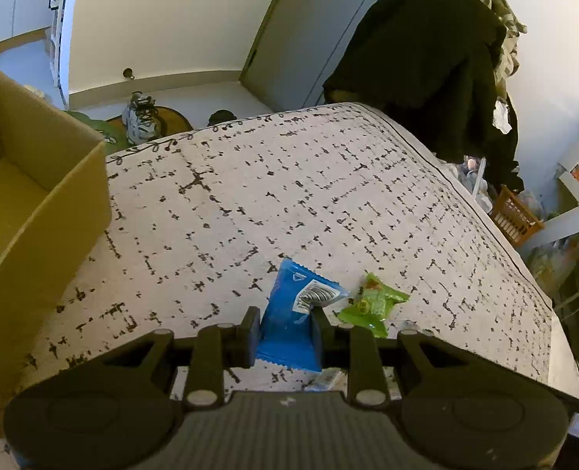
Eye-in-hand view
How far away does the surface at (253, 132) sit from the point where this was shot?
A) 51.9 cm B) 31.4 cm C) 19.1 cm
B
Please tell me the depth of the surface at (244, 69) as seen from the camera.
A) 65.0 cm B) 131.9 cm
B
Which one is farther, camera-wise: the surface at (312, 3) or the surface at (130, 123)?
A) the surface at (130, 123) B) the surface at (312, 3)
B
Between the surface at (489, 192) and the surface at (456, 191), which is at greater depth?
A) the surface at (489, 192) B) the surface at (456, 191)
A
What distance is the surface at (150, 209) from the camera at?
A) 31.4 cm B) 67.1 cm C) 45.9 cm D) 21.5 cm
D
